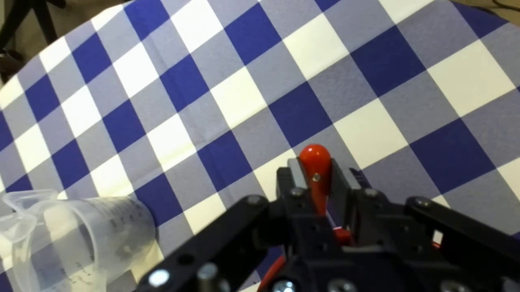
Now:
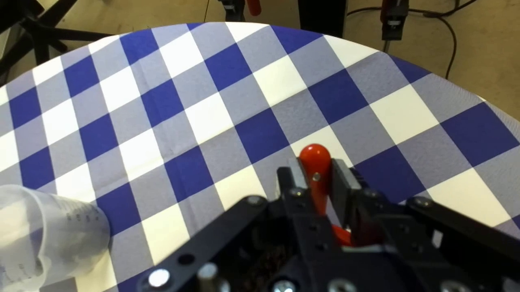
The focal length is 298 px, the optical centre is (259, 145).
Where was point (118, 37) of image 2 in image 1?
[121, 7]
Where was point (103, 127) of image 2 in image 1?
[126, 115]
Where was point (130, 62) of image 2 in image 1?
[141, 37]
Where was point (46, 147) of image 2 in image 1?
[74, 140]
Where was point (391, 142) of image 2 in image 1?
[454, 114]
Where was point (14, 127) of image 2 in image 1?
[37, 120]
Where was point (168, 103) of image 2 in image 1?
[191, 83]
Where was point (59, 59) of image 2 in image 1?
[64, 40]
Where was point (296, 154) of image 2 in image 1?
[341, 134]
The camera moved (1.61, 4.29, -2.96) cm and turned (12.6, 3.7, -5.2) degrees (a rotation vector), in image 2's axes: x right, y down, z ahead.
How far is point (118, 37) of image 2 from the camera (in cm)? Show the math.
In image 1: (121, 7)
Lens distortion: small
Corrected for the turn = (121, 7) rotated by (-12.6, -3.7, 5.2) degrees = (118, 66)
Disparity in y = 66 - 37 = 29 px
Pixels from centre = 66 - 145 = -79 px
Depth = (focal length · move down - pixels from centre · move ahead) / disparity = (298 · 4.29 - (-79) · (-2.96)) / 29 = (1278.42 - 233.84) / 29 = 1044.58 / 29 = 36.0 cm
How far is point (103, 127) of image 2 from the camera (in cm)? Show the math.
In image 1: (126, 115)
Lens distortion: small
Corrected for the turn = (126, 115) rotated by (-12.6, -3.7, 5.2) degrees = (103, 168)
Disparity in y = 168 - 127 = 41 px
Pixels from centre = 168 - 145 = 23 px
Depth = (focal length · move down - pixels from centre · move ahead) / disparity = (298 · 4.29 - 23 · (-2.96)) / 41 = (1278.42 - (-68.08)) / 41 = 1346.5 / 41 = 32.8 cm
